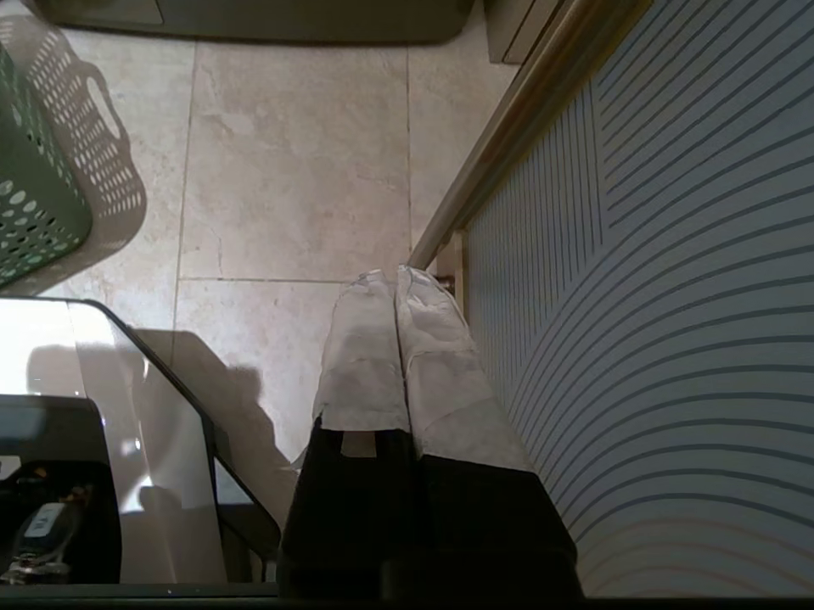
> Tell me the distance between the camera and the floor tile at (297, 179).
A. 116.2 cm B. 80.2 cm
B
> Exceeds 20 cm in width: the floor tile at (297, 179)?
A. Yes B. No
A
